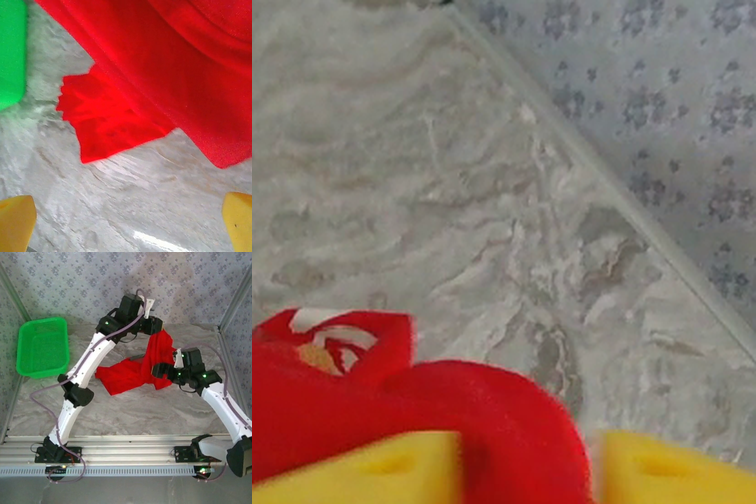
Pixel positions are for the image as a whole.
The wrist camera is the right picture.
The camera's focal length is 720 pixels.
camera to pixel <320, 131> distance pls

521 mm

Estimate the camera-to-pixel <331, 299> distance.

467 mm

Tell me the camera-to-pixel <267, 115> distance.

508 mm

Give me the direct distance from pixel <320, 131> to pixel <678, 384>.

331 mm

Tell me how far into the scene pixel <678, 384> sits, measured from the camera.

556 mm

